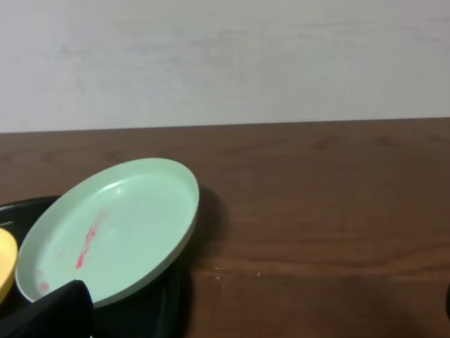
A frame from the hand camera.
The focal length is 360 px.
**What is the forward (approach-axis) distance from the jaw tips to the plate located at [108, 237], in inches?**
9 in

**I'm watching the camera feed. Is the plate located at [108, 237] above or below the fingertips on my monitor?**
above

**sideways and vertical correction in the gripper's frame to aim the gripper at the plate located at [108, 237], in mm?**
154 mm left, then 139 mm down

